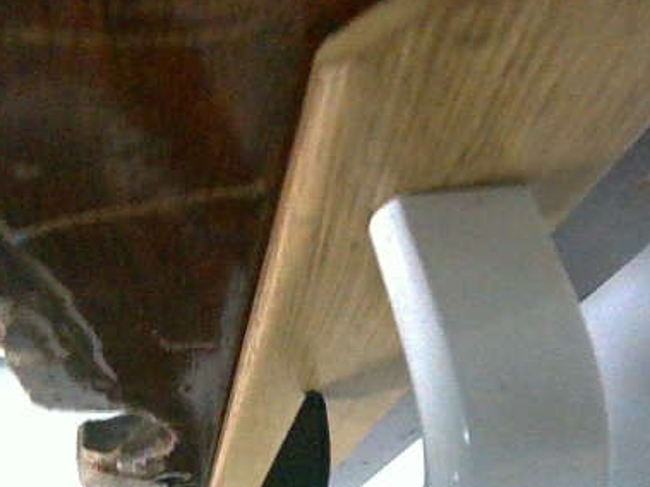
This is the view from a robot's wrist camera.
**How far is the spot at pixel x=76, y=330 from me, looking through this camera?**
around 0.078 meters

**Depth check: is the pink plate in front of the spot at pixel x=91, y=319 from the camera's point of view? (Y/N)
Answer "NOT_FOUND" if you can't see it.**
NOT_FOUND

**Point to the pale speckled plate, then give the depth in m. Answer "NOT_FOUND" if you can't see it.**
NOT_FOUND

